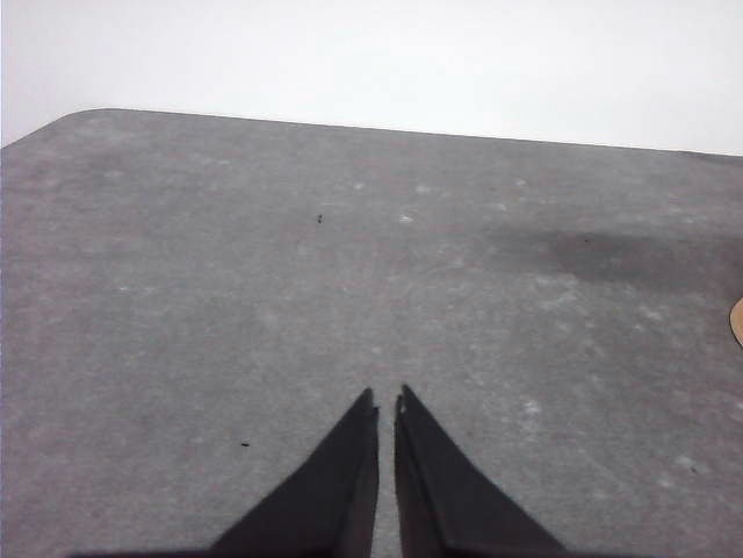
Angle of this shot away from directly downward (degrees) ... 58 deg
